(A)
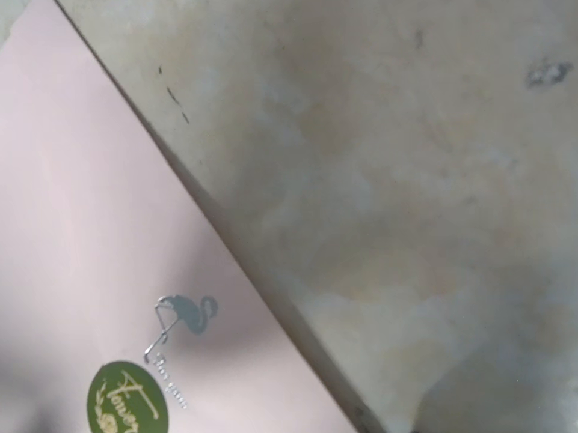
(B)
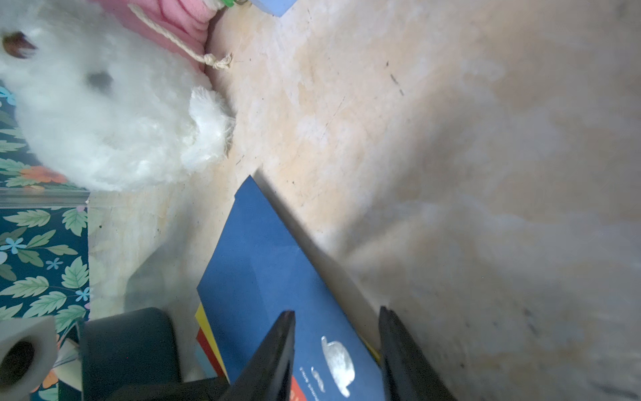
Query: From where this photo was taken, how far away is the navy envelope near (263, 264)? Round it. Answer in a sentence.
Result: The camera is 14 centimeters from the navy envelope near (263, 264).
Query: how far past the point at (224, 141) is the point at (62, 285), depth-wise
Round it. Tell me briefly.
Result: About 42 centimeters further away.
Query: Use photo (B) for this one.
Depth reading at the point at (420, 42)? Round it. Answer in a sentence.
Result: The depth is 9 centimeters.
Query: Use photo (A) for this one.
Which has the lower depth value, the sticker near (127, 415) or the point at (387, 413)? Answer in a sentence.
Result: I'd say the point at (387, 413).
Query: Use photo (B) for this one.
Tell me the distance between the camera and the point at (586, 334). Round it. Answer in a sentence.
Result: Its depth is about 6 centimeters.
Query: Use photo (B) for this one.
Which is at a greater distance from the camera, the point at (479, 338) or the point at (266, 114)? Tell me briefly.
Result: Probably the point at (266, 114).
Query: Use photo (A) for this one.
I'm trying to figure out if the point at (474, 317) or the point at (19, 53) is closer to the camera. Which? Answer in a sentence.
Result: The point at (474, 317) is closer.
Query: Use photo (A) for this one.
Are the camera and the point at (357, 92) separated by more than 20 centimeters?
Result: No.
